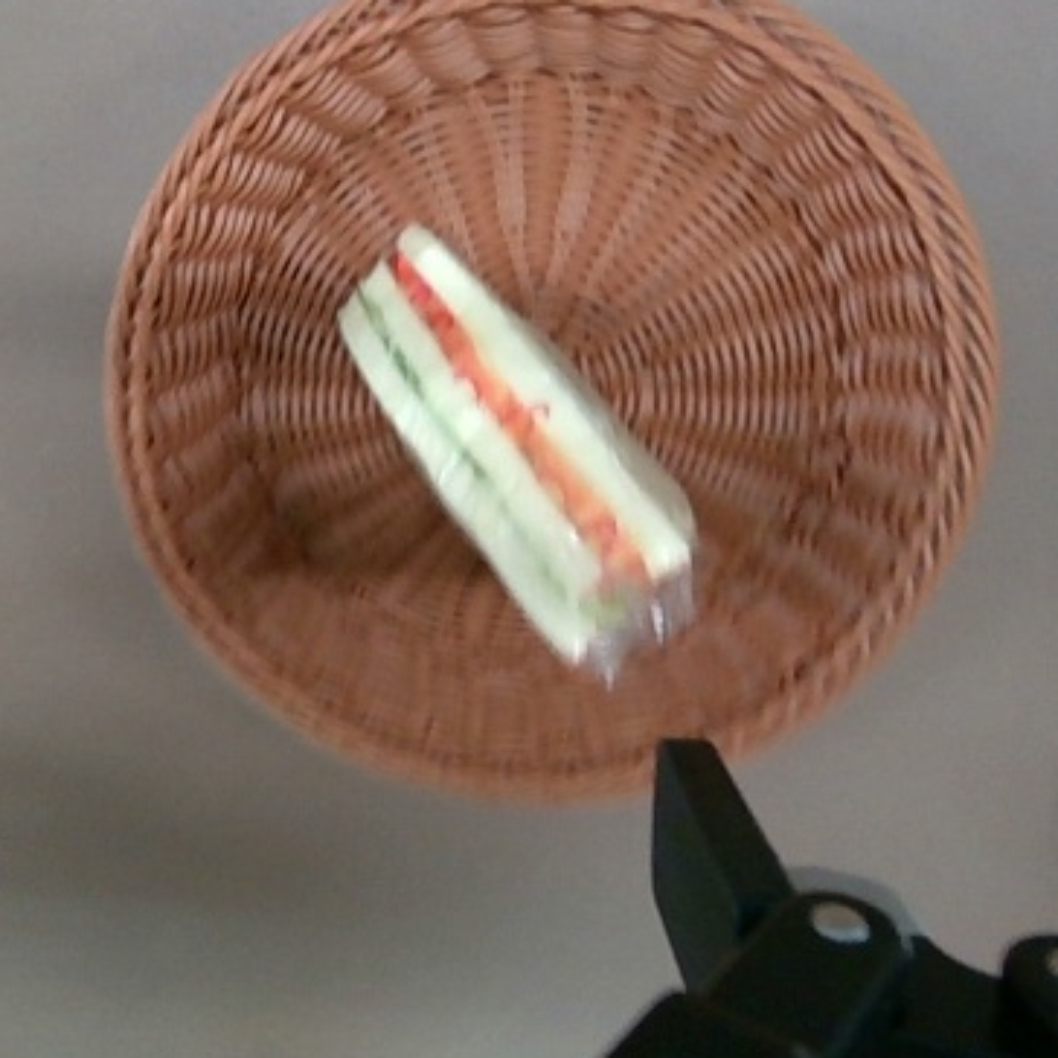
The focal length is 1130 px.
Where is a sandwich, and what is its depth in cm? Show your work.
Location: (515, 446)
Opposite edges: (379, 259), (668, 638)
Apparent size = √((668 - 379)² + (638 - 259)²) = 477 px
Physical size ≈ 15.3 cm
Distance from the camera = focal length · physical size / apparent size = 1130 · 15.3 / 477 = 36.2 cm
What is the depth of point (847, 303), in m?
0.396
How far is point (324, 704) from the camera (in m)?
0.410
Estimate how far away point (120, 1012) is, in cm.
50.9
